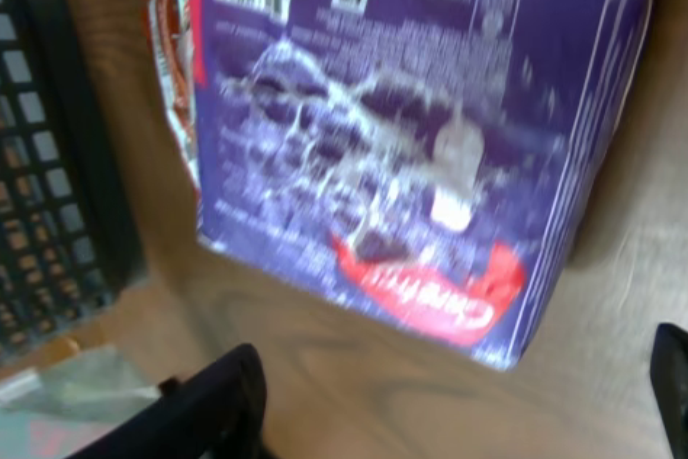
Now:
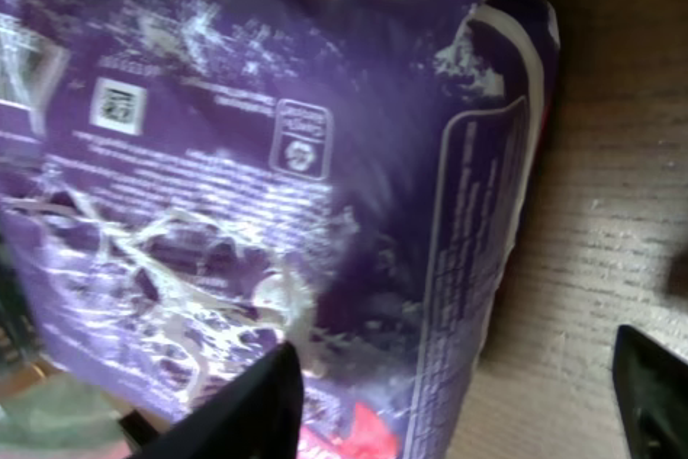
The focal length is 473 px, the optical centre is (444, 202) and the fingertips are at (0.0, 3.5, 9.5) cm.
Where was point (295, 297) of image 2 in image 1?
[467, 140]
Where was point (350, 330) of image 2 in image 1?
[510, 164]
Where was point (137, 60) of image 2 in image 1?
out of view
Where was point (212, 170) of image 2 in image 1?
[421, 36]
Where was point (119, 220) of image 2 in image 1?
[343, 76]
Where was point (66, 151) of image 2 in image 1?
[306, 27]
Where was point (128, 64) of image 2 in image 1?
out of view
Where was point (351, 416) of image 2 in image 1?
[488, 256]
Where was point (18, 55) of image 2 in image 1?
out of view
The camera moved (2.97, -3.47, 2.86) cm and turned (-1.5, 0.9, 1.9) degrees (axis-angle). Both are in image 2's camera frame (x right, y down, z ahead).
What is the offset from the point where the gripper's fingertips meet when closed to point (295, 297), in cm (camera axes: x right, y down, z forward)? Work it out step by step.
In image 1: (467, 140)
Lens distortion: small
Without the rotation = (467, 140) rotated by (1.5, -0.9, -1.9) degrees = (457, 127)
Parallax in y = 127 − 297 = -170 px
Pixels from centre = 127 − 202 = -75 px
Depth = (focal length × move down − pixels from centre × move ahead) ÷ parallax = (473 × (-3.47) − (-75) × 2.86) ÷ (-170) = (-1641.31 − (-214.5)) ÷ (-170) = -1426.81 ÷ (-170) = 8.4 cm
Right of the camera = (x − centre x) × depth ÷ focal length = (295 − 444) × 8.4 ÷ 473 = -2.6 cm
Down from the camera = (y − centre y) × depth ÷ focal length = (297 − 202) × 8.4 ÷ 473 = 1.7 cm
Offset = (right, down, depth) − fingertips = (-2.6, 1.7, 8.4) − (0.0, 3.5, 9.5) = (-2.6, -1.8, -1.1) cm
If I closed now, would that point be between the fingertips? no
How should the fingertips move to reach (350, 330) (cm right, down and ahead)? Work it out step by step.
In image 1: (510, 164)
Lens distortion: small
Without the rotation = (510, 164) rotated by (1.5, -0.9, -1.9) degrees = (501, 150)
Parallax in y = 150 − 330 = -180 px
Pixels from centre = 150 − 202 = -52 px
Depth = (focal length × move down − pixels from centre × move ahead) ÷ parallax = (473 × (-3.47) − (-52) × 2.86) ÷ (-180) = (-1641.31 − (-148.72)) ÷ (-180) = -1492.59 ÷ (-180) = 8.3 cm
Right of the camera = (x − centre x) × depth ÷ focal length = (350 − 444) × 8.3 ÷ 473 = -1.6 cm
Down from the camera = (y − centre y) × depth ÷ focal length = (330 − 202) × 8.3 ÷ 473 = 2.2 cm
Offset = (right, down, depth) − fingertips = (-1.6, 2.2, 8.3) − (0.0, 3.5, 9.5) = (-1.6, -1.3, -1.2) cm
If I closed now, would that point be between the fingertips? maybe
